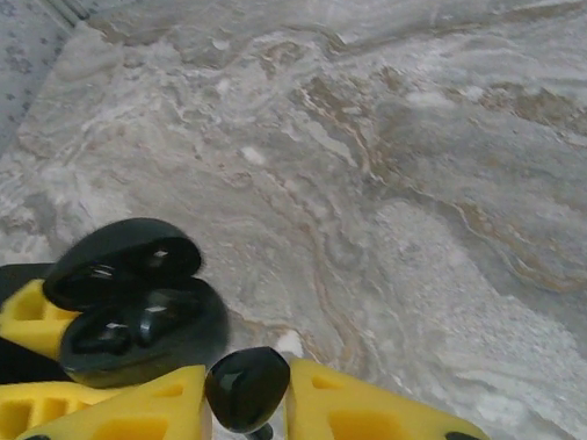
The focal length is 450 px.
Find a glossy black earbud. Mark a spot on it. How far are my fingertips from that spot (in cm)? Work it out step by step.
Where the fingertips would meet: pixel (247, 386), depth ≈ 9.3 cm
Glossy black earbud: pixel (247, 382), depth ≈ 8.1 cm
Forward = object depth - fingertip depth = 8.1 - 9.3 = -1.2 cm
Right of the fingertips ≈ 0.0 cm
Down from the fingertips ≈ -0.5 cm
Distance = sqrt(forward^2 + right^2 + down^2) = sqrt((-1.2)^2 + 0.0^2 + (-0.5)^2) = 1.3 cm
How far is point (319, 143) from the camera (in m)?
0.39
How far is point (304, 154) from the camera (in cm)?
39.6
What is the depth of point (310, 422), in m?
0.07
